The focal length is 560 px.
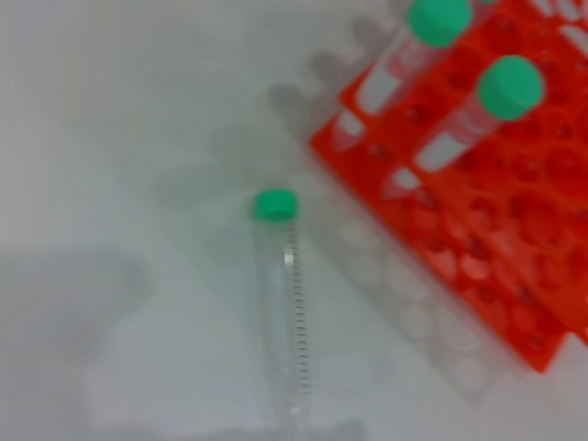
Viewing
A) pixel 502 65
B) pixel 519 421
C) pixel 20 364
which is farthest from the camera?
pixel 519 421

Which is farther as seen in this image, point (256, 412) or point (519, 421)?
point (519, 421)

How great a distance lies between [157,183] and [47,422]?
114 millimetres

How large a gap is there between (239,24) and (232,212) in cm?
11.3

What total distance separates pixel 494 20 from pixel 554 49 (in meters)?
0.038

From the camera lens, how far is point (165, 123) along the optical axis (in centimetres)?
28.4

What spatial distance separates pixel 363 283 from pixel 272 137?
0.299 ft

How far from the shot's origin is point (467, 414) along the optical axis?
0.930ft

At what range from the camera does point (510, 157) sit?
285 mm

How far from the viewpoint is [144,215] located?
0.873 ft

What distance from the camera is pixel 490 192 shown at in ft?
0.911

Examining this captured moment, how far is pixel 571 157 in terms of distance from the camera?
292 millimetres

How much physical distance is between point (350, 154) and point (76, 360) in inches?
6.56

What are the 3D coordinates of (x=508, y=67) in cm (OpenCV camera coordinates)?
(7.9, -5.6, 20.2)

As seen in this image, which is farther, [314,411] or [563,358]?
[563,358]

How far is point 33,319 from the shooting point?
9.40 inches

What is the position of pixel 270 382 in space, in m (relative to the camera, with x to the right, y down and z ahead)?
(-0.008, 0.074, 0.259)

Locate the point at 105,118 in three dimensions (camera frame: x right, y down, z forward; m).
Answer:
(-0.089, -0.051, 0.275)

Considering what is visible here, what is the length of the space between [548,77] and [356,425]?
8.36 inches

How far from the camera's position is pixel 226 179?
0.284 m

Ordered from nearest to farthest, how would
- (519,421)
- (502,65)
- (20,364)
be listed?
1. (502,65)
2. (20,364)
3. (519,421)

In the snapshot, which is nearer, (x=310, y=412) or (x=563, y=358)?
(x=310, y=412)

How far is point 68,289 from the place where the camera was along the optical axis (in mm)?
246
